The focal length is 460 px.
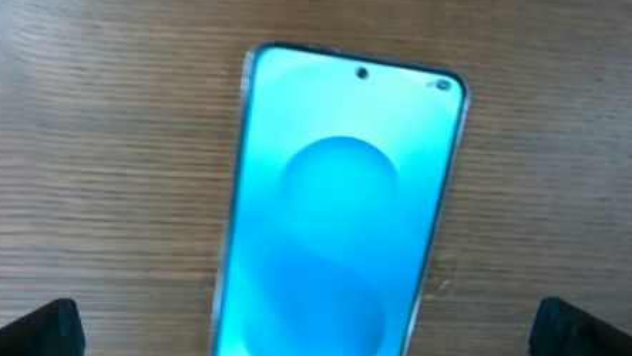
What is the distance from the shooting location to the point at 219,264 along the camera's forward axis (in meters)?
0.17

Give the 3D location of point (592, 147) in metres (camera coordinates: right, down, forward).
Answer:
(0.102, -0.011, 0.170)

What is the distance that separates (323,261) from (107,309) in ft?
0.27

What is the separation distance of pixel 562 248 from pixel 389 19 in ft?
0.36

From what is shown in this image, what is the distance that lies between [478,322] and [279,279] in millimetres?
83

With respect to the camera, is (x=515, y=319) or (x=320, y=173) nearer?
(x=320, y=173)

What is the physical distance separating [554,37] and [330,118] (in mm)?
83

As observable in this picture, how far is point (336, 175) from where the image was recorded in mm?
157

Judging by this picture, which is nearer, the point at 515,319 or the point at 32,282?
the point at 32,282

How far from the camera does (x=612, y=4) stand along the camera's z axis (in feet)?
0.52

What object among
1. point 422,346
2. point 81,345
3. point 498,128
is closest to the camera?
point 81,345

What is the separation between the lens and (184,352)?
0.18 m

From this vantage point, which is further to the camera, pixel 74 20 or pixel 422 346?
pixel 422 346

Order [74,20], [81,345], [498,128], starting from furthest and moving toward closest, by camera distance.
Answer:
[498,128], [74,20], [81,345]

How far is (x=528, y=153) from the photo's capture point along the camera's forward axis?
169mm

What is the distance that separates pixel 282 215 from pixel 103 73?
76 mm

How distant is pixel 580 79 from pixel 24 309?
0.22 metres

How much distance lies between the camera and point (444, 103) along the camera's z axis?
15.3cm

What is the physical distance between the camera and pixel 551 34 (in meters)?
0.16

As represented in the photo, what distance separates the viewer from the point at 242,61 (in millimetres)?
152

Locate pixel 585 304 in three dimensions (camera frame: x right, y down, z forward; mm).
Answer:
(109, 51, 188)

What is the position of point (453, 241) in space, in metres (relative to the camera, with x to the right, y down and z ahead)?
(0.052, 0.024, 0.176)

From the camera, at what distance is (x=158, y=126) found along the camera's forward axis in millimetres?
156
